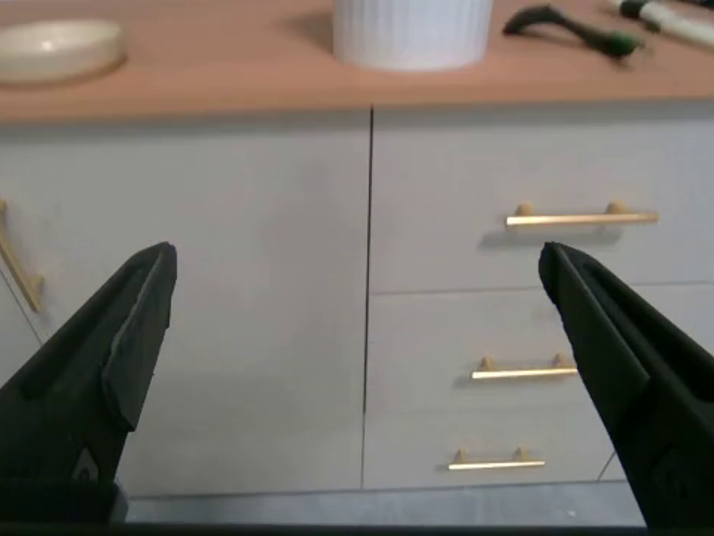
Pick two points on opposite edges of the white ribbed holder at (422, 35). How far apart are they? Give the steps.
Physical size ≈ 11.3 cm
Edges: (335, 35), (487, 35)
Apparent size = 487 − 335 = 152 px
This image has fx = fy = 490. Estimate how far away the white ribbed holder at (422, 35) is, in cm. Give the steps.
Distance = focal length × physical size / apparent size = 490 × 11.3 / 152 = 36.4 cm
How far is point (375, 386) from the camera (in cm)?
54.5
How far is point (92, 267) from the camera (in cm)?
44.0
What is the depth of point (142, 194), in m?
0.393
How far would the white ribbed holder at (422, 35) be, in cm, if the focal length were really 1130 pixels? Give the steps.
Distance = focal length × physical size / apparent size = 1130 × 11.3 / 152 = 84.0 cm
